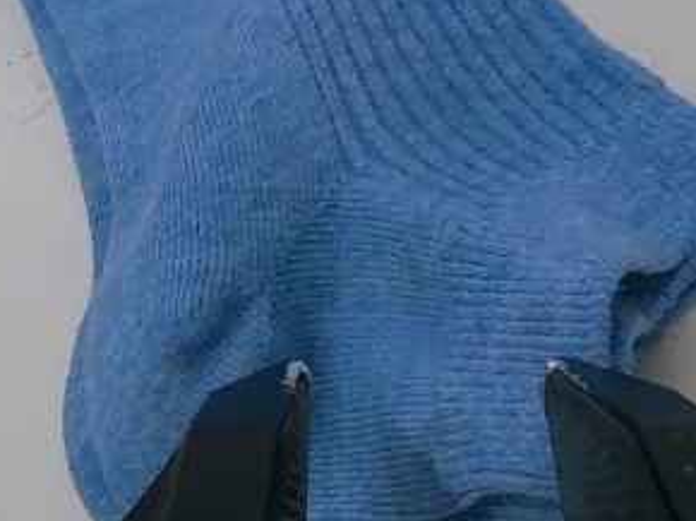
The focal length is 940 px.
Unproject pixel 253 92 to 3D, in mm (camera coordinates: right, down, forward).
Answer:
(-15, -26, 147)

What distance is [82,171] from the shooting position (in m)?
0.167

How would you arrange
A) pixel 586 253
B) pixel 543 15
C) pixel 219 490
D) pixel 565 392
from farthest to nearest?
pixel 543 15, pixel 586 253, pixel 565 392, pixel 219 490

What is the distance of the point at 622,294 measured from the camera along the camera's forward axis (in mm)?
112

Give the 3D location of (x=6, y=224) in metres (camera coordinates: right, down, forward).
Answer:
(-0.064, -0.006, 0.175)

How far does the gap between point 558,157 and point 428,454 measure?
0.153 feet

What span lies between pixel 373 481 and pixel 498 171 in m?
0.046

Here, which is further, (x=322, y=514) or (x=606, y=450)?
(x=322, y=514)

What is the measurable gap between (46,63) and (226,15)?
0.045m

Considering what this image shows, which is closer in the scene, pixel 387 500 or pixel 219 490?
pixel 219 490

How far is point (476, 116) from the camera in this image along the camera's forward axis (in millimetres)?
139

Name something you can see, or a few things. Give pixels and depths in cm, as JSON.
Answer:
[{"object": "light blue socks", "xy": [308, 130], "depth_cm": 14.1}]

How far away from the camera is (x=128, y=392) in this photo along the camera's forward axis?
0.409 ft

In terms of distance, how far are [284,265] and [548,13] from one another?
0.056 metres

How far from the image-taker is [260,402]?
0.269 feet

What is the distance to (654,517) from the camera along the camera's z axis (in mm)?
68

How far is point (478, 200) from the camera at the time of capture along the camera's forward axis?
0.128m

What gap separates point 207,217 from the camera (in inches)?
5.30
